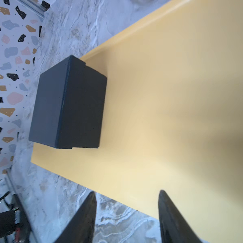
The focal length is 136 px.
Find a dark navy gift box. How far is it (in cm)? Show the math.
Location: (66, 103)
Endpoints: (62, 148), (78, 58)
Apparent span = sqrt((78 - 62)^2 + (148 - 58)^2) = 91 px
Real span ≈ 12.8 cm
Distance = focal length * real span / apparent span = 136 * 12.8 / 91 = 19.1 cm
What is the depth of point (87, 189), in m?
0.251
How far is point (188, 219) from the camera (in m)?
0.140
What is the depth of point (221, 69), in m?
0.141
